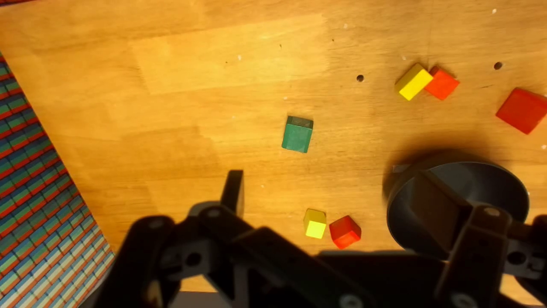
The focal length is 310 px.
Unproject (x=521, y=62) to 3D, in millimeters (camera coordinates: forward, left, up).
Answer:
(369, -290, 110)

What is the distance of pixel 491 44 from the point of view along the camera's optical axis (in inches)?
14.36

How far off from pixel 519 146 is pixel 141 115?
21.31 inches

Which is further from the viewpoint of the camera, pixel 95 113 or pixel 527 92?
pixel 95 113

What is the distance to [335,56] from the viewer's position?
0.399 m

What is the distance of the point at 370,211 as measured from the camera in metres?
0.515

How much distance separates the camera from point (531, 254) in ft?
0.367

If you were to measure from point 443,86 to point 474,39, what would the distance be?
6.0 centimetres

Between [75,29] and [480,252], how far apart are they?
1.707ft

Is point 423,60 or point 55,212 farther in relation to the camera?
point 55,212

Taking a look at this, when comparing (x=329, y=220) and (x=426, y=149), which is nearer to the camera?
(x=426, y=149)

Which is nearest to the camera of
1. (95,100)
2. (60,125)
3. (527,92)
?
(527,92)

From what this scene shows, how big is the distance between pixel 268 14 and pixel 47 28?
314mm

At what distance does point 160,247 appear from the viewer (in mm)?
94

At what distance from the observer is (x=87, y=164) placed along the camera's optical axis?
21.88 inches

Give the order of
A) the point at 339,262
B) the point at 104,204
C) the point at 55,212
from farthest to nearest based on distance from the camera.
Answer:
the point at 55,212, the point at 104,204, the point at 339,262

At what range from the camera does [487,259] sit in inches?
3.33

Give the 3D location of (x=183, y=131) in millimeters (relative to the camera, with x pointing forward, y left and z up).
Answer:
(491, 143, 37)

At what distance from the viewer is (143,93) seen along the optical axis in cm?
46.7

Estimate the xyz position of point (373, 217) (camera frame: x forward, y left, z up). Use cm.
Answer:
(52.0, -16.3, -10.3)

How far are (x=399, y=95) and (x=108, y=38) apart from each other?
1.320ft

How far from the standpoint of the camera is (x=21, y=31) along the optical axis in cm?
44.7

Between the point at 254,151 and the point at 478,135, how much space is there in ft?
1.033
